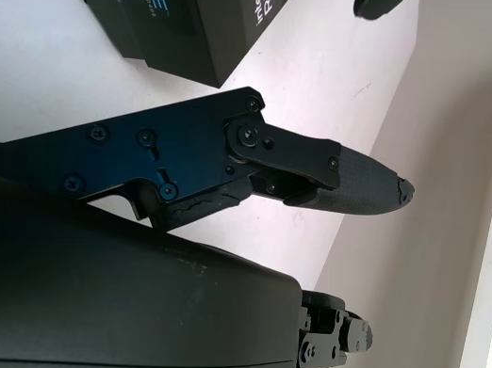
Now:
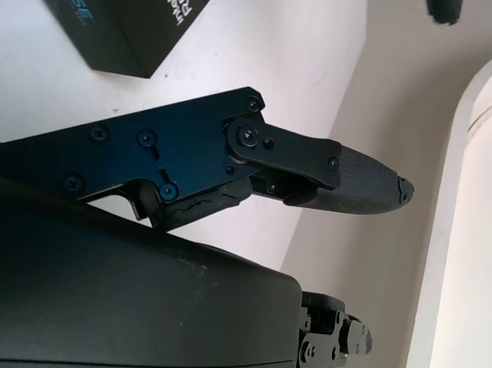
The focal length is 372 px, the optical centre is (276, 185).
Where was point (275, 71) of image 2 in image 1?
[321, 72]
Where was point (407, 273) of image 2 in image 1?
[453, 294]
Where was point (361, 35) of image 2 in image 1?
[412, 37]
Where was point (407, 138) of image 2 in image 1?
[457, 148]
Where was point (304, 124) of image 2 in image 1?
[349, 131]
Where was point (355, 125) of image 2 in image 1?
[401, 133]
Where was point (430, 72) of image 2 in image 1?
[485, 78]
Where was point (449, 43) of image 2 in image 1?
out of view
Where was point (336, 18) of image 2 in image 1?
[388, 18]
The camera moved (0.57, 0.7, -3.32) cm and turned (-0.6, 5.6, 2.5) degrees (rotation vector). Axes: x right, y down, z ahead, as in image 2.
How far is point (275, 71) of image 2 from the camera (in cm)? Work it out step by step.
Same point in image 1: (321, 72)
Lens distortion: small
Without the rotation = (321, 72) rotated by (0.6, -5.6, -2.5) degrees = (279, 67)
Disparity in x = 279 - 275 = 4 px, too small to triangulate
Estimated depth ≈ 44.7 cm
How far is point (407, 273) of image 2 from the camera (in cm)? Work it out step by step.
Same point in image 1: (453, 294)
Lens distortion: small
Without the rotation = (453, 294) rotated by (0.6, -5.6, -2.5) degrees = (414, 279)
Disparity in x = 414 - 407 = 7 px, too small to triangulate
Estimated depth ≈ 90.7 cm
